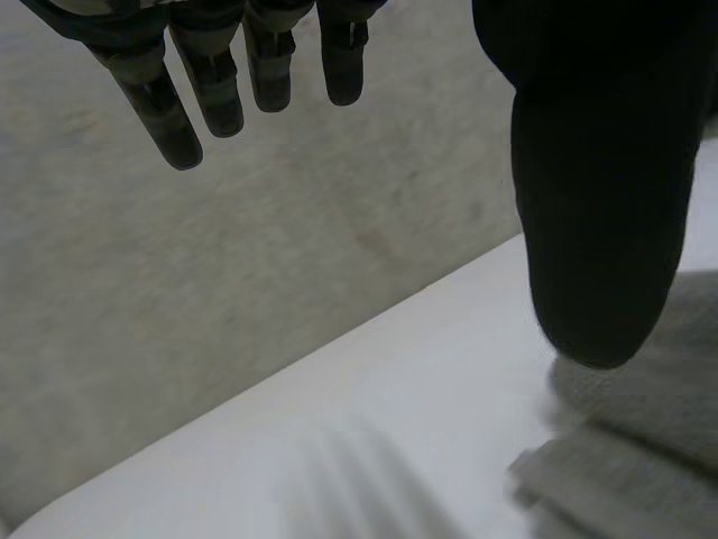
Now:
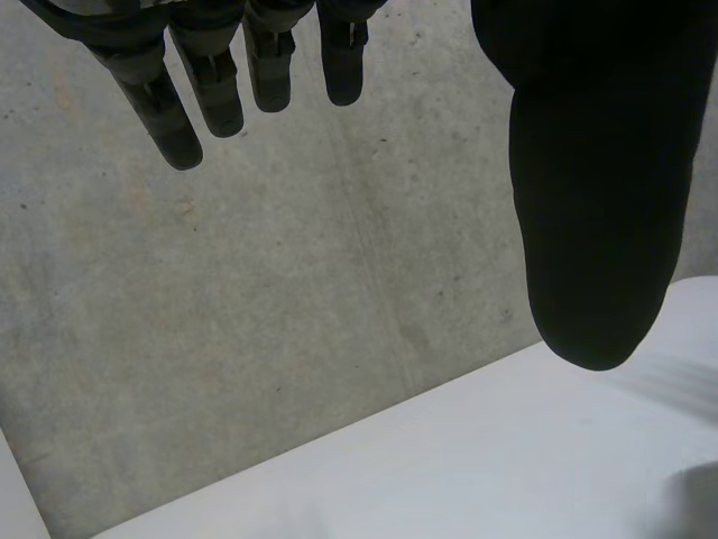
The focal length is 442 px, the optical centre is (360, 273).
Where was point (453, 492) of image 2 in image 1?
[423, 388]
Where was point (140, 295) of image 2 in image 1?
[46, 232]
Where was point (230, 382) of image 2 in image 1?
[171, 319]
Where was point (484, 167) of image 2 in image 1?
[427, 44]
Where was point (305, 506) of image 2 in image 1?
[264, 435]
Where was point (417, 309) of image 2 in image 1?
[373, 214]
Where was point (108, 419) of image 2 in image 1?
[35, 377]
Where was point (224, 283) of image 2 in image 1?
[144, 207]
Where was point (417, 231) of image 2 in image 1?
[361, 125]
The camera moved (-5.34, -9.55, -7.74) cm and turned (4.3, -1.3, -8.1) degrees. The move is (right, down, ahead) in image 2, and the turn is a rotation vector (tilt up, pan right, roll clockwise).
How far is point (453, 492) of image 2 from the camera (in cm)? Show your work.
In image 1: (423, 388)
Lens distortion: small
With the camera's turn undone = (423, 388) rotated by (-4.3, 1.3, 8.1) degrees = (415, 433)
Shift in y = 433 - 492 = -59 px
Pixels from centre = 433 - 273 = 160 px
Depth = (focal length * move down - pixels from centre * move ahead) / shift = (442 * (-9.55) - 160 * (-7.74)) / (-59) = (-4221.1 - (-1238.4)) / (-59) = -2982.7 / (-59) = 50.6 cm
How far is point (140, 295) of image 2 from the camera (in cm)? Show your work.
In image 1: (46, 232)
Lens distortion: small
With the camera's turn undone = (46, 232) rotated by (-4.3, 1.3, 8.1) degrees = (69, 223)
Shift in y = 223 - 295 = -72 px
Pixels from centre = 223 - 273 = -50 px
Depth = (focal length * move down - pixels from centre * move ahead) / shift = (442 * (-9.55) - (-50) * (-7.74)) / (-72) = (-4221.1 - 387) / (-72) = -4608.1 / (-72) = 64.0 cm
